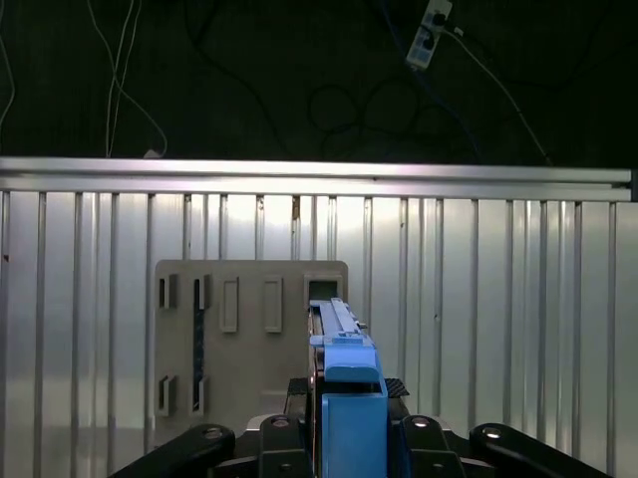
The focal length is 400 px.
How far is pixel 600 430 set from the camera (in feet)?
1.435

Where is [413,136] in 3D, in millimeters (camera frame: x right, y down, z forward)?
(306, -345, 1260)

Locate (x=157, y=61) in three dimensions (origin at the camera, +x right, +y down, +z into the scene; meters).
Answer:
(-0.515, -0.590, 1.257)

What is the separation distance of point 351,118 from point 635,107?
93.7 centimetres

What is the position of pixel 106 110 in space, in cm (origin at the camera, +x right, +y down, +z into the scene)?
(-67.7, -43.3, 125.5)

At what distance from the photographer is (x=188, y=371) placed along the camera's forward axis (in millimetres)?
399

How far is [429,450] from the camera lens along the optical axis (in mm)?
97

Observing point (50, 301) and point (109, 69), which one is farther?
point (109, 69)

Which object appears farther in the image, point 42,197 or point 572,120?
point 572,120

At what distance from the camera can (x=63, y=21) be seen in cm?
126.2

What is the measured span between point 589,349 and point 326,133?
982mm

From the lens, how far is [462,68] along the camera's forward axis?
49.94 inches

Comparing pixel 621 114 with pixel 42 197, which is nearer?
pixel 42 197

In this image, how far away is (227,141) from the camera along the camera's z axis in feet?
4.114

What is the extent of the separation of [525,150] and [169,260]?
4.032ft

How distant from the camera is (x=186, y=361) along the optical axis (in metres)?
0.420

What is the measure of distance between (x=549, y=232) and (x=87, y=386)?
54.1cm

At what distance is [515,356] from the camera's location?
0.439 m

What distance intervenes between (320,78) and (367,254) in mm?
984

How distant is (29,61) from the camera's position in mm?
1261

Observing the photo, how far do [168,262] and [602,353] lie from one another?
0.491 metres
